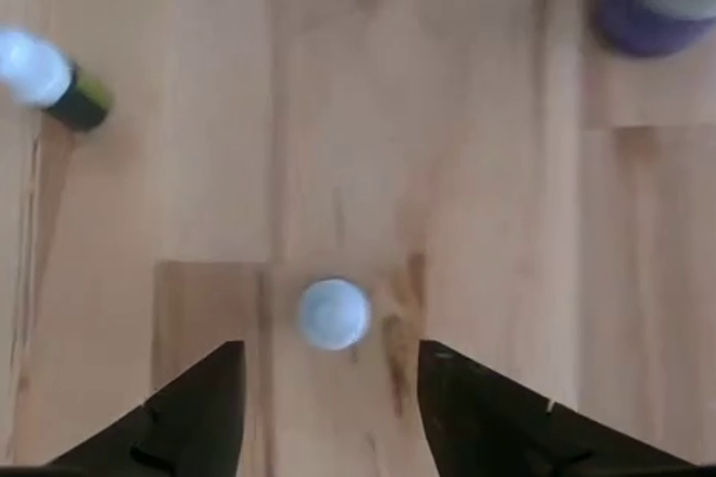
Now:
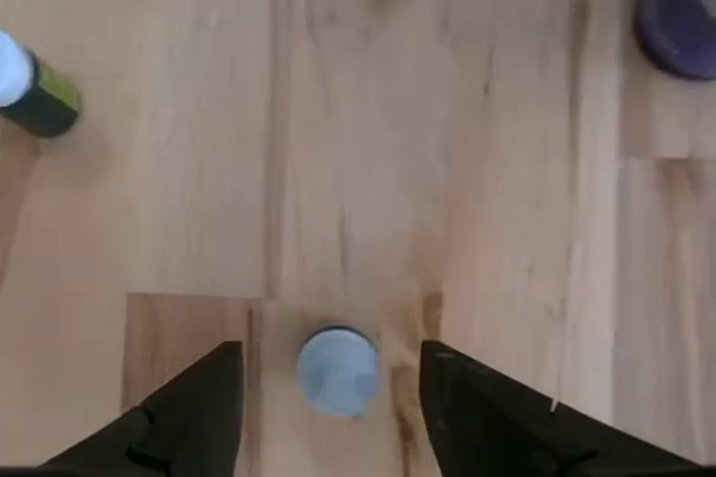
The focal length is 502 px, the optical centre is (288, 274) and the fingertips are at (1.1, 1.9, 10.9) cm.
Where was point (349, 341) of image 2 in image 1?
[344, 289]
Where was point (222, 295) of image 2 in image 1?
[237, 261]
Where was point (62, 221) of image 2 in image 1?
[97, 202]
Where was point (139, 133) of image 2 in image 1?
[160, 124]
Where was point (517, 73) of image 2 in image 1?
[489, 61]
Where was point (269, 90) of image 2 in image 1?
[270, 81]
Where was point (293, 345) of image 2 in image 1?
[298, 300]
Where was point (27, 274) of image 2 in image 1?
[68, 248]
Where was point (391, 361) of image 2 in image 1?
[382, 313]
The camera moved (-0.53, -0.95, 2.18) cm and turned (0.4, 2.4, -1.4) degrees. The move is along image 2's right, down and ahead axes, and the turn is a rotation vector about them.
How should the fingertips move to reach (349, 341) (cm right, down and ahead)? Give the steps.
Same point in image 1: (344, 289)
Lens distortion: small
With the camera's turn undone = (344, 289) rotated by (-0.4, -2.4, 1.4) degrees = (322, 294)
Parallax in y = 294 - 341 = -47 px
Pixels from centre = 294 - 274 = 20 px
Depth = (focal length × move down - pixels from centre × move ahead) / parallax = (502 × (-0.95) - 20 × 2.18) / (-47) = (-476.9 - 43.6) / (-47) = -520.5 / (-47) = 11.1 cm
Right of the camera = (x - centre x) × depth / focal length = (349 - 288) × 11.1 / 502 = 1.3 cm
Down from the camera = (y - centre y) × depth / focal length = (341 - 274) × 11.1 / 502 = 1.5 cm
Offset = (right, down, depth) - fingertips = (1.3, 1.5, 11.1) - (1.1, 1.9, 10.9) = (0.2, -0.4, 0.2) cm
Would closing now pinch that exact spot? yes
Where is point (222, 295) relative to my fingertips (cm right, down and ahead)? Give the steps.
Same point in image 1: (237, 261)
Lens distortion: small
With the camera's turn undone = (237, 261) rotated by (-0.4, -2.4, 1.4) degrees = (216, 263)
Parallax in y = 263 - 295 = -32 px
Pixels from centre = 263 - 274 = -11 px
Depth = (focal length × move down - pixels from centre × move ahead) / parallax = (502 × (-0.95) - (-11) × 2.18) / (-32) = (-476.9 - (-23.98)) / (-32) = -452.92 / (-32) = 14.2 cm
Right of the camera = (x - centre x) × depth / focal length = (222 - 288) × 14.2 / 502 = -1.9 cm
Down from the camera = (y - centre y) × depth / focal length = (295 - 274) × 14.2 / 502 = 0.6 cm
Offset = (right, down, depth) - fingertips = (-1.9, 0.6, 14.2) - (1.1, 1.9, 10.9) = (-3.0, -1.3, 3.3) cm
Would closing now pinch that exact spot? no
